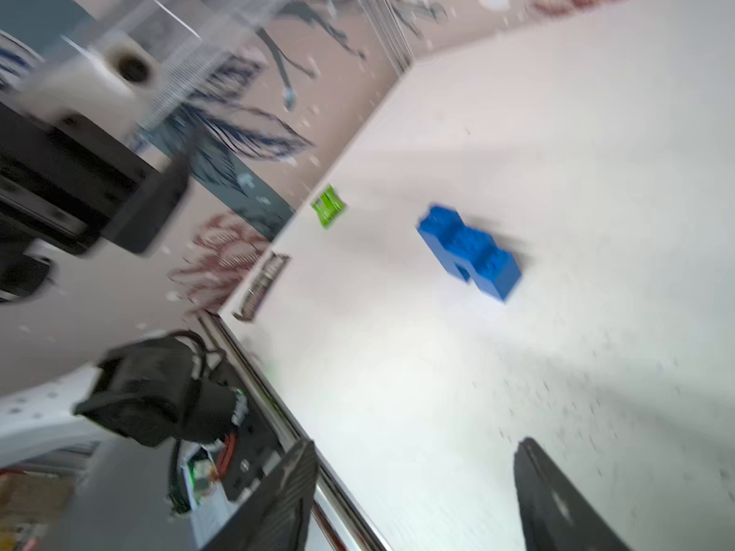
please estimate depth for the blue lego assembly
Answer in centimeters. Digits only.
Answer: 27.8
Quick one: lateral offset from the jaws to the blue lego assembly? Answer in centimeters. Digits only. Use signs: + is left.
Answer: -4.5
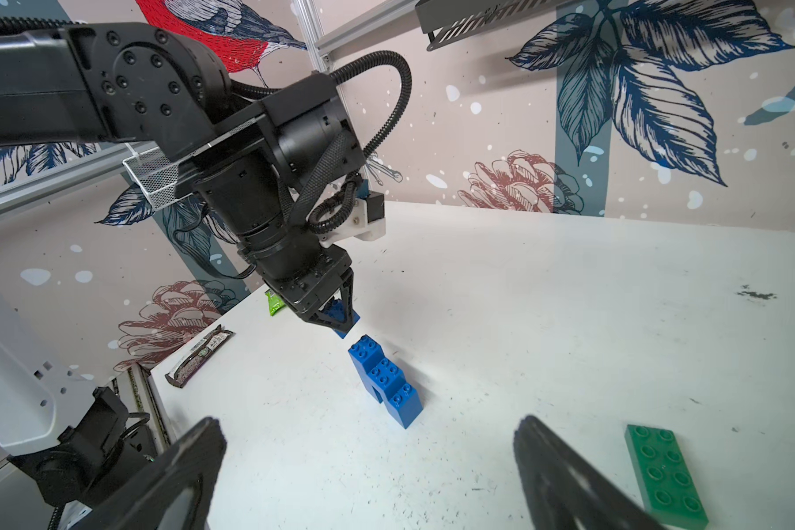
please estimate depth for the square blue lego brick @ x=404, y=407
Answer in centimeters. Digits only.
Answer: 34.1
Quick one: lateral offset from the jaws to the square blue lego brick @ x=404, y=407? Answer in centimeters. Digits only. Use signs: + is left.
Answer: -3.9
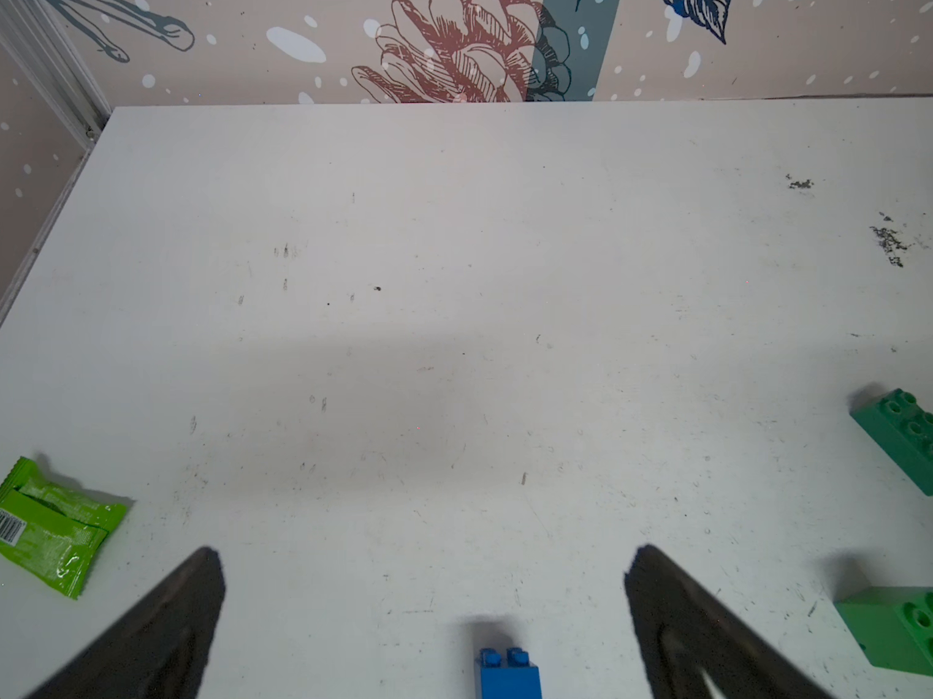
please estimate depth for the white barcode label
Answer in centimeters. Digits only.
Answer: 26.5
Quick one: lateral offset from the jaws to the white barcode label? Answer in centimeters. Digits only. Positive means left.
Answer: 26.7
